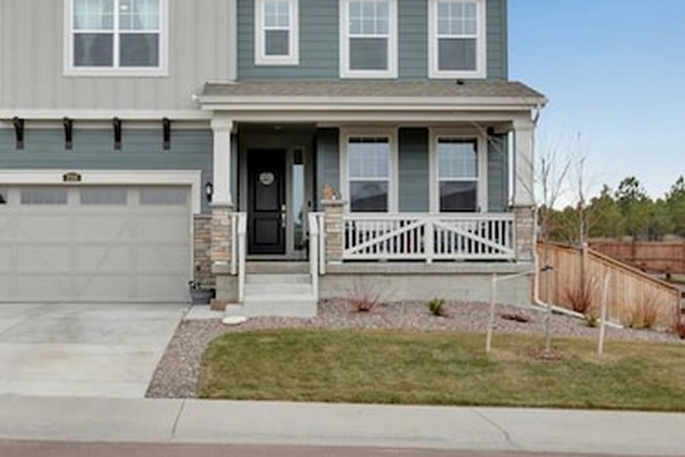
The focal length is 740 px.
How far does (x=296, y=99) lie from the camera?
14.4m

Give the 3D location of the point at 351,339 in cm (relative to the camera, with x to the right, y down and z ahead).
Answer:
(13, 165, 1101)

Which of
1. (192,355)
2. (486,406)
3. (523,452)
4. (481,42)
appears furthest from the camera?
(481,42)

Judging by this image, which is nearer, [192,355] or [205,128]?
[192,355]

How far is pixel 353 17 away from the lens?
54.2 feet

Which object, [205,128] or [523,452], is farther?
[205,128]

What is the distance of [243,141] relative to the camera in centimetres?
1669

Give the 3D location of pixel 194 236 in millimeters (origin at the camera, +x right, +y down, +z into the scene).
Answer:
(-3187, 177, 15642)

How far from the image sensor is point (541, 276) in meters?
15.5

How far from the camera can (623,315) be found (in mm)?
14887

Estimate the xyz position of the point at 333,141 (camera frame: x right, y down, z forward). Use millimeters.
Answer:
(-212, -1905, 16149)

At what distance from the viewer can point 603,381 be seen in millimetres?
9419

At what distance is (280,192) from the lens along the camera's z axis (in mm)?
17031

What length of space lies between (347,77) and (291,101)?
2.40 metres

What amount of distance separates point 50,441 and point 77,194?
10.00 meters

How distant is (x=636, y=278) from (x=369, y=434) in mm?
9592

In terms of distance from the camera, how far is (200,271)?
1563cm

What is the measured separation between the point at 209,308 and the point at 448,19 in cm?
843

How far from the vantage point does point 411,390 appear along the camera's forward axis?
8785mm

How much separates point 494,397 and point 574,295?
729 centimetres

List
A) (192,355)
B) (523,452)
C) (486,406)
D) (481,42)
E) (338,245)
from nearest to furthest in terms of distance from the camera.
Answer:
(523,452)
(486,406)
(192,355)
(338,245)
(481,42)

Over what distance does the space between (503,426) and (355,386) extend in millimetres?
1990

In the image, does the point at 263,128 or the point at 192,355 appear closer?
the point at 192,355
